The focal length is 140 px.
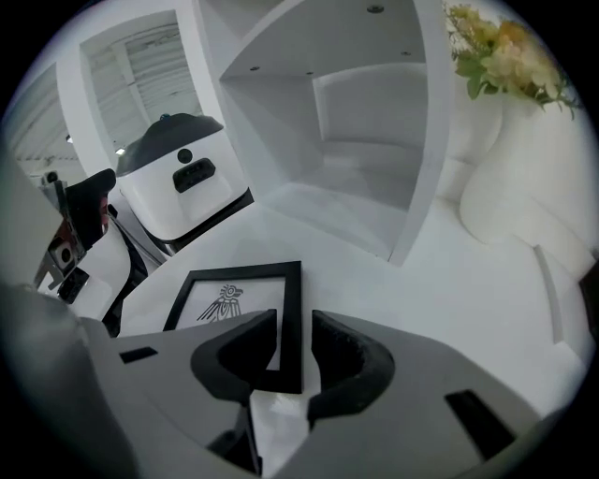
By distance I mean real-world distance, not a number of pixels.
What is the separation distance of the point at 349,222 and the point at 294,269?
102 millimetres

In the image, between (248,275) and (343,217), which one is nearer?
(248,275)

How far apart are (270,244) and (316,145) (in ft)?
0.989

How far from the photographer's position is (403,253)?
0.119 metres

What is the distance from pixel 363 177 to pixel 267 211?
0.219 meters

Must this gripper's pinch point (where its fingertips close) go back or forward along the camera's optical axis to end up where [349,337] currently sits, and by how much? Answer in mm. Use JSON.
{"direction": "back", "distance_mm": 43}

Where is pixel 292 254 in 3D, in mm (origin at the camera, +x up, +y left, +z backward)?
(-17, 5, -175)

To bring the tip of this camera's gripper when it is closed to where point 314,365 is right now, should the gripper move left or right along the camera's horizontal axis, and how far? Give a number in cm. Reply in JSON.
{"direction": "right", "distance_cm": 2.1}

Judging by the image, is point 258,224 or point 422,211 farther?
point 258,224

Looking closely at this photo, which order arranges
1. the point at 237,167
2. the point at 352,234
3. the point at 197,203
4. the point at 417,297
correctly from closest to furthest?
the point at 417,297, the point at 352,234, the point at 197,203, the point at 237,167

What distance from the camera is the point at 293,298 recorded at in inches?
5.00

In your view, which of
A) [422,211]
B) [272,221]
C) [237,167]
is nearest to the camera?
[422,211]

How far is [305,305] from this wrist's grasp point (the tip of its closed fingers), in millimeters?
26

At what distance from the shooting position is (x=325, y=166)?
1.212 ft

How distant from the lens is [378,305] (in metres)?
0.111

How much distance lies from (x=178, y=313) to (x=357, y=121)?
474 millimetres

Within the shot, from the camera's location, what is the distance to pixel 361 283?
130 mm

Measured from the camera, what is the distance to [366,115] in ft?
0.756

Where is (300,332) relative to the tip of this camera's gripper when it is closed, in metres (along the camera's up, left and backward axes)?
(-0.024, -0.011, 0.001)

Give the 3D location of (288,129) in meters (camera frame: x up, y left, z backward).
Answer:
(0.237, 0.017, -0.256)

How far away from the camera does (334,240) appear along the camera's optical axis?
0.580ft

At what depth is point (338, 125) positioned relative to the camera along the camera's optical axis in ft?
0.944

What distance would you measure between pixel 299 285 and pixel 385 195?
0.679 ft

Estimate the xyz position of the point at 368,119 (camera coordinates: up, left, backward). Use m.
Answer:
(0.266, -0.157, -0.234)

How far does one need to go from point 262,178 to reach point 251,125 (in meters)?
0.102

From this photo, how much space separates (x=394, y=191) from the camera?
0.713 ft
